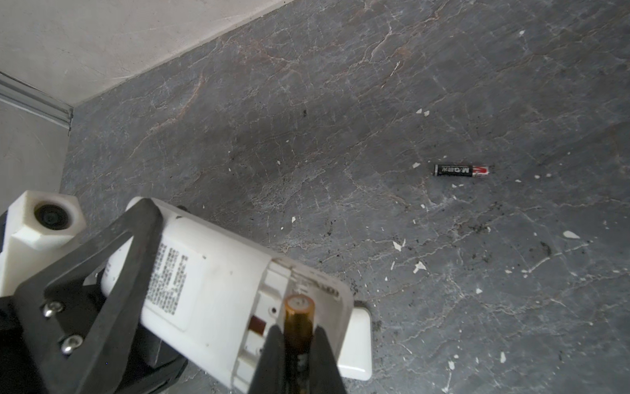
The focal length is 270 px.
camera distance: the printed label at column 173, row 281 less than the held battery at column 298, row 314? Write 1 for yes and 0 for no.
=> 0
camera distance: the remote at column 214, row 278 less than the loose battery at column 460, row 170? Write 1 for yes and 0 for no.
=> 1
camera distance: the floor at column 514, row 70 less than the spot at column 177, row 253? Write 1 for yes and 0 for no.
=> 0
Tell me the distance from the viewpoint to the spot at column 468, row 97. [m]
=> 0.265 m
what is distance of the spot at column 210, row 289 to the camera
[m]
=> 0.115 m
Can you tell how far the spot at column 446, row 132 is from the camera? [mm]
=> 265 mm
